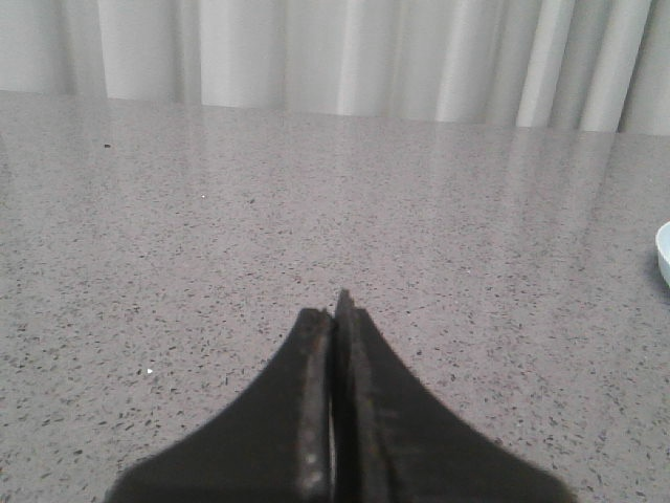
how far apart pixel [362, 201] and pixel [463, 358]
Use metres. Approximately 0.194m.
I'd like to know the distance between pixel [110, 247] and pixel [225, 226]. Use metres. Approximately 0.074m.
Need depth of pixel [505, 401] from the camera. Use metres. Approximately 0.215m.
Depth reading at pixel [463, 358] in metres? Approximately 0.239m.
What's the camera depth reading for pixel [362, 201] in metres? Approximately 0.412m.
Between pixel [490, 86] and pixel [262, 221], how far is it in metres? Approximately 0.459m.
i need the depth for pixel [225, 226]
Use metres. Approximately 0.353m.
depth from camera for pixel [110, 247]
Use metres. Approximately 0.316m.
